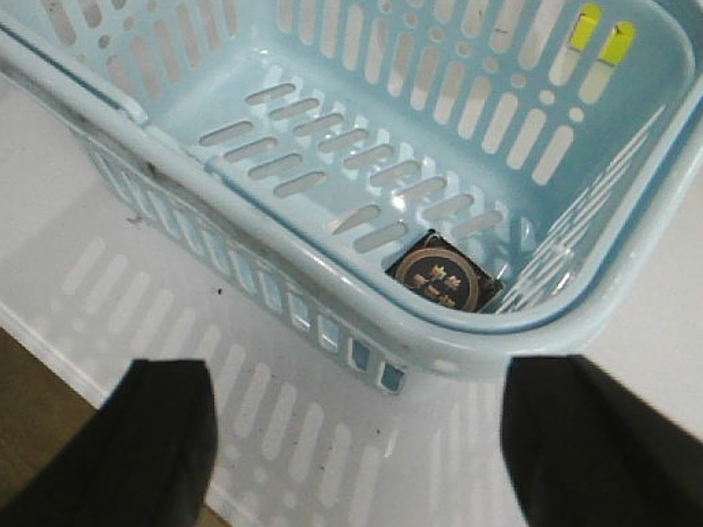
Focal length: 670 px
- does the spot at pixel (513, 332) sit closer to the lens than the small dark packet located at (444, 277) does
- yes
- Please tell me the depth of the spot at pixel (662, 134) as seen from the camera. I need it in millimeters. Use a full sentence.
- From where the picture was taken, the spot at pixel (662, 134) is about 260 mm away.
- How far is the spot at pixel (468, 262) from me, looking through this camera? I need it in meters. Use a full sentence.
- Along the camera's viewing axis, the spot at pixel (468, 262) is 0.396 m out.
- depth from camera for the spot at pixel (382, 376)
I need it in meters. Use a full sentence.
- The camera sees the spot at pixel (382, 376) at a depth of 0.352 m.
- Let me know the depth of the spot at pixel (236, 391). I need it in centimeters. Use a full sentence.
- In this image, the depth of the spot at pixel (236, 391) is roughly 38.9 cm.
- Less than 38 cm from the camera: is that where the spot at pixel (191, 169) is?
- yes
